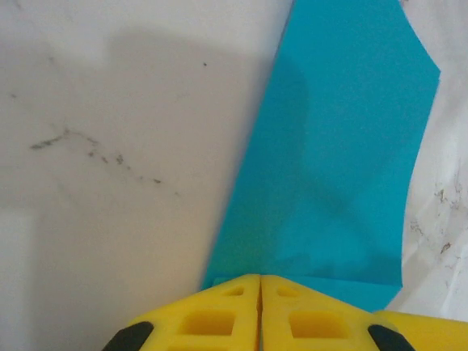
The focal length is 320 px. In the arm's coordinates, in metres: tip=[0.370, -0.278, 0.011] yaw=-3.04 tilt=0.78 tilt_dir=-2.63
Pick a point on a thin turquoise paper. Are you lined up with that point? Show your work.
Thin turquoise paper: pixel (315, 217)
Spot straight below the gripper: (259, 290)
Error right in the image ~ 0.023 m
Error up in the image ~ 0.019 m
Image right, in the arm's axes = (cos(yaw), sin(yaw)) = (cos(-3.04), sin(-3.04)) = (-0.995, -0.101)
Image up, in the arm's axes = (-sin(yaw), cos(yaw)) = (0.101, -0.995)
Move = error right * image right + error up * image up = 0.023 * (-0.995, -0.101) + 0.019 * (0.101, -0.995) = (-0.021, -0.021) m
Target = tip + move = (0.370, -0.278) + (-0.021, -0.021) = (0.349, -0.299) m
Length of the move = sqrt((-0.021)**2 + (-0.021)**2) = 0.030 m
Lined up (within 0.02 m)? 0.030 >= 0.02, so no
